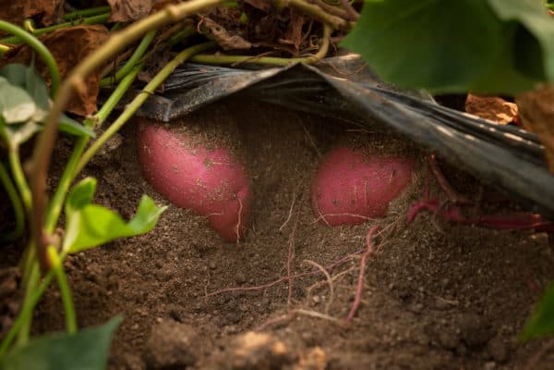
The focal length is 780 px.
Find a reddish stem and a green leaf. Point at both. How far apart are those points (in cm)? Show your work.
Reddish stem: pixel (484, 220), depth ~ 59.9 cm
Green leaf: pixel (102, 219), depth ~ 49.9 cm
Difference in the image plane ~ 27.3 cm
Depth difference = 59.9 - 49.9 = 10.0 cm
Distance = sqrt(difference in the image plane**2 + depth difference**2) = sqrt(27.3**2 + 10.0**2) = 29.1 cm
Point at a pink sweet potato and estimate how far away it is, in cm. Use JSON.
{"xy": [197, 178], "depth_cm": 69.0}
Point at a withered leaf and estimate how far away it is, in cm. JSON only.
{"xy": [491, 108], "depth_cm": 62.9}
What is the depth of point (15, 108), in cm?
55.4
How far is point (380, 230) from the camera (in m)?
0.649
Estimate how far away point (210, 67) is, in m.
0.687
